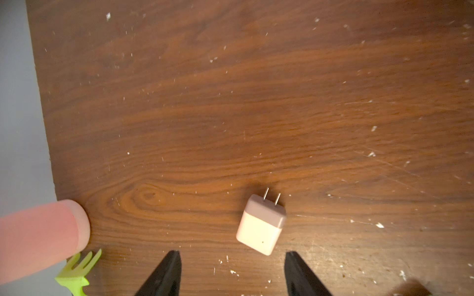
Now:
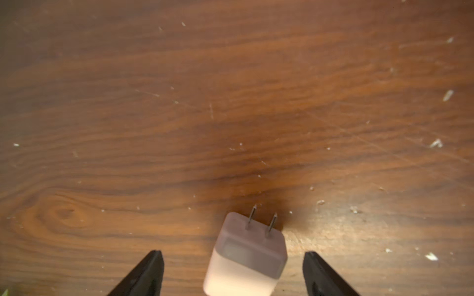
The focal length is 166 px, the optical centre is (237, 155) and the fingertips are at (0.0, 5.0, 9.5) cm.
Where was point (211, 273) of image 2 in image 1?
[241, 224]
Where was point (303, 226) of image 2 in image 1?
[297, 204]
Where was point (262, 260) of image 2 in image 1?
[271, 217]
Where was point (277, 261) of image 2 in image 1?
[280, 217]
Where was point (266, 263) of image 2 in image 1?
[274, 219]
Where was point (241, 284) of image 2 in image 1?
[258, 231]
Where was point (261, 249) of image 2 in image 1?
[271, 211]
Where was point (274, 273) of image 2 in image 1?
[278, 225]
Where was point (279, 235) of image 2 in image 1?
[282, 208]
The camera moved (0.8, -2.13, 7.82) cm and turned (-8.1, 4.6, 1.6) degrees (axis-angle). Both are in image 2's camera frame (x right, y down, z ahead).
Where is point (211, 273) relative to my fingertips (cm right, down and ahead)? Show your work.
In image 1: (241, 224)
Lens distortion: small
With the camera's turn undone = (241, 224) rotated by (8.1, -4.6, -1.6) degrees = (229, 198)
Shift in y = 198 - 273 = -75 px
Pixels from centre = 198 - 155 = 43 px
Depth = (focal length * move down - pixels from centre * move ahead) / shift = (166 * (-2.13) - 43 * 7.82) / (-75) = (-353.58 - 336.26) / (-75) = -689.84 / (-75) = 9.2 cm
Right of the camera ≈ -1.4 cm
Down from the camera ≈ 6.1 cm
Offset = (right, down, depth) - fingertips = (-1.4, 6.1, 9.2) - (0.0, 5.0, 9.5) = (-1.4, 1.1, -0.3) cm
Between the fingers? yes
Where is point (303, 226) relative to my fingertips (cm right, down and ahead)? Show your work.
In image 1: (297, 204)
Lens distortion: small
With the camera's turn undone = (297, 204) rotated by (8.1, -4.6, -1.6) degrees = (282, 177)
Shift in y = 177 - 226 = -49 px
Pixels from centre = 177 - 155 = 22 px
Depth = (focal length * move down - pixels from centre * move ahead) / shift = (166 * (-2.13) - 22 * 7.82) / (-49) = (-353.58 - 172.04) / (-49) = -525.62 / (-49) = 10.7 cm
Right of the camera ≈ 4.2 cm
Down from the camera ≈ 4.3 cm
Offset = (right, down, depth) - fingertips = (4.2, 4.3, 10.7) - (0.0, 5.0, 9.5) = (4.2, -0.7, 1.2) cm
Between the fingers? maybe
